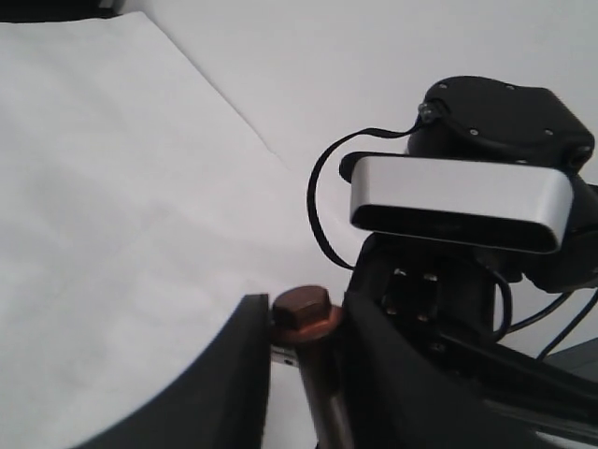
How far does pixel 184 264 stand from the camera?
522mm

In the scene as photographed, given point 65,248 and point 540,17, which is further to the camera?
point 540,17

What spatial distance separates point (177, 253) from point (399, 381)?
0.475 m

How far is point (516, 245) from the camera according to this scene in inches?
6.80

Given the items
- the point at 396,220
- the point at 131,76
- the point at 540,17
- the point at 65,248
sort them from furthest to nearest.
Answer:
the point at 131,76
the point at 540,17
the point at 65,248
the point at 396,220

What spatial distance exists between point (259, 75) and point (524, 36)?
1.285 feet

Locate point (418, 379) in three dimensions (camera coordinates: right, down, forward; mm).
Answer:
(20, 29, 77)

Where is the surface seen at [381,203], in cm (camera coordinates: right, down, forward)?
(3.3, 0.0, 18.3)

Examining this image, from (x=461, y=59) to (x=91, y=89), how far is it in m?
0.496

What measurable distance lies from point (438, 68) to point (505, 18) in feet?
0.333

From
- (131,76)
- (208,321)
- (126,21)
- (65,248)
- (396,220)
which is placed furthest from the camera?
(126,21)

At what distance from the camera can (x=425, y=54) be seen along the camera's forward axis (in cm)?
66.0

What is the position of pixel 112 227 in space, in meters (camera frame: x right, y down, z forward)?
(-0.196, 0.024, 0.486)

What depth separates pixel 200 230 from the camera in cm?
57.2

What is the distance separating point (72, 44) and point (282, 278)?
419 millimetres

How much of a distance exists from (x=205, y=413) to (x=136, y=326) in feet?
1.329

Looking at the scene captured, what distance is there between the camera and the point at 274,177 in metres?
0.761

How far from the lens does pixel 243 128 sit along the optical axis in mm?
787

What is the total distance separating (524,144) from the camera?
193 millimetres

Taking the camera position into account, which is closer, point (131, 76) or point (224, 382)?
point (224, 382)

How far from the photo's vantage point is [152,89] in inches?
26.88

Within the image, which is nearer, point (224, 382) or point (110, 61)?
point (224, 382)

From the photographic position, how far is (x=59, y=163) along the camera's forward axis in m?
0.489
